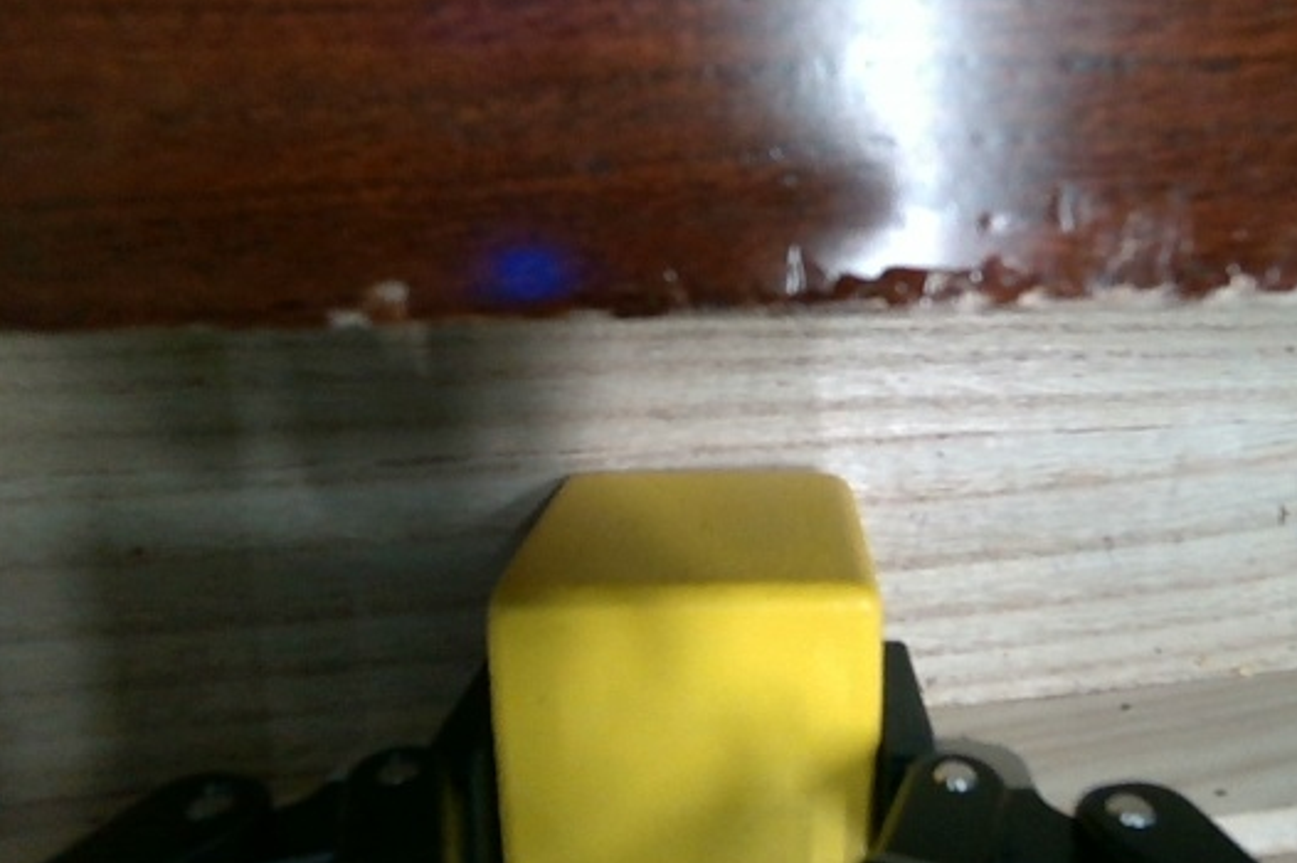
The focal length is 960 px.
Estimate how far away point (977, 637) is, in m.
0.185
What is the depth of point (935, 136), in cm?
7.7
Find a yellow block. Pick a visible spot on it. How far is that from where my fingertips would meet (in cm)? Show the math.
Where the fingertips would meet: at (710, 691), depth ≈ 16.4 cm
Yellow block: at (686, 617), depth ≈ 11.9 cm
Forward = object depth - fingertip depth = 11.9 - 16.4 = -4.5 cm
Right of the fingertips ≈ 0.0 cm
Down from the fingertips ≈ -2.6 cm
Straight-line distance = √(forward² + right² + down²) = √((-4.5)² + 0.0² + (-2.6)²) = 5.2 cm
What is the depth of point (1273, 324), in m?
0.185
